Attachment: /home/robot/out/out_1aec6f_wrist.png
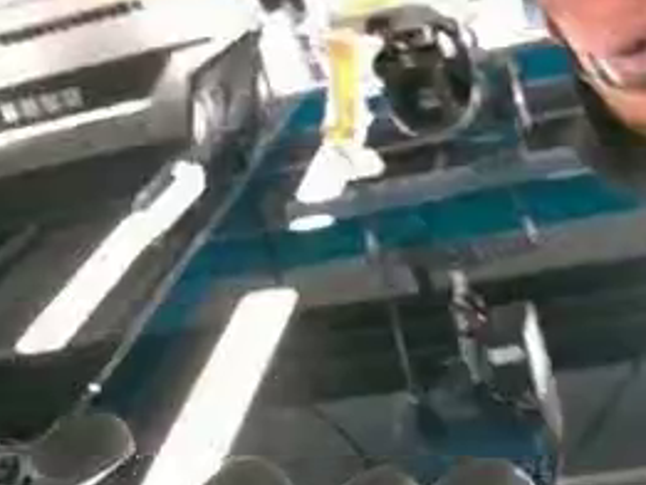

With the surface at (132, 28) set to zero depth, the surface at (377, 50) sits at -6.15 m.
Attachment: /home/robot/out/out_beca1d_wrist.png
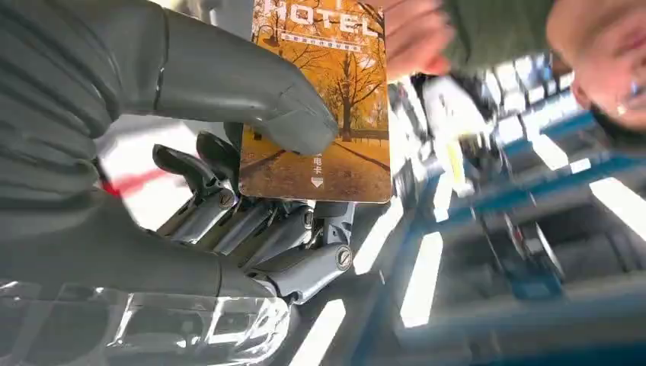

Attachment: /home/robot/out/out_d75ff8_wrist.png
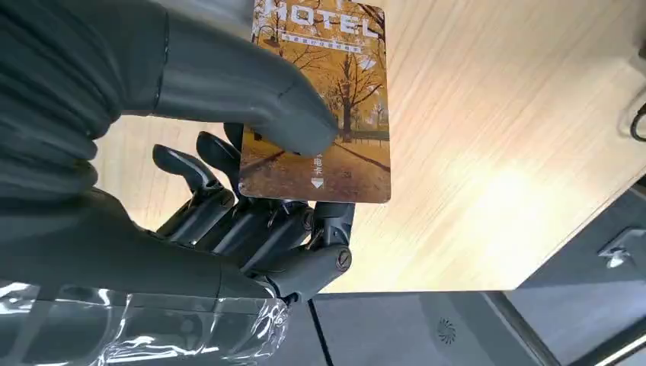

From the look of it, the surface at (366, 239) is 0.35 m from the camera.
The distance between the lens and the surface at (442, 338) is 1.32 m.
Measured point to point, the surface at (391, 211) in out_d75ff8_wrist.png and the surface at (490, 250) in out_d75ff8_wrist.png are 0.20 m apart.
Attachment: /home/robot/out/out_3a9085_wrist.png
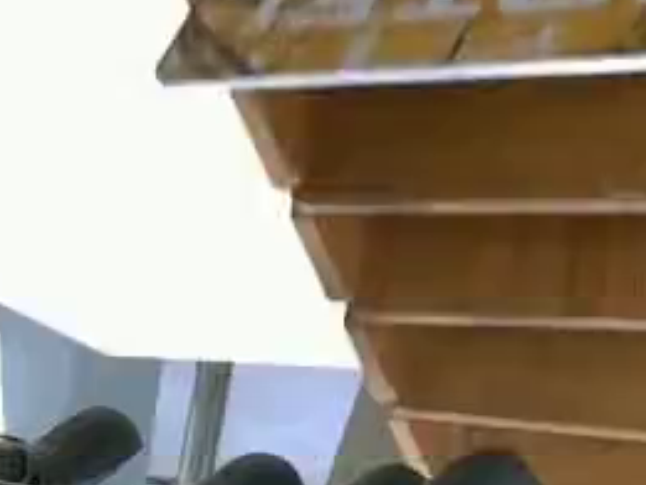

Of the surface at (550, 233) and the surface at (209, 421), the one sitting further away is the surface at (209, 421).
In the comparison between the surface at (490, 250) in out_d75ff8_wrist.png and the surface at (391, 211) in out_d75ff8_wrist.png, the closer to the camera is the surface at (391, 211) in out_d75ff8_wrist.png.
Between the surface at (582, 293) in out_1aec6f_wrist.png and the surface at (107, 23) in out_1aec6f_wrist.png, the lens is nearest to the surface at (582, 293) in out_1aec6f_wrist.png.
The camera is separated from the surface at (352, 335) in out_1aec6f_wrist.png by 3.89 m.
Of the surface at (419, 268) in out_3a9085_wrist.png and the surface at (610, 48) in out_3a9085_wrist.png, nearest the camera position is the surface at (610, 48) in out_3a9085_wrist.png.
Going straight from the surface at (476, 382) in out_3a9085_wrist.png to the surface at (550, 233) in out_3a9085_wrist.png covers 0.03 m.
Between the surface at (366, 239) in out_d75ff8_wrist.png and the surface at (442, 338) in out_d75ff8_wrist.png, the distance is 1.20 m.
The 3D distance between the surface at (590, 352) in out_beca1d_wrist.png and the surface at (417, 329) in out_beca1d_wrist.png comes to 1.06 m.
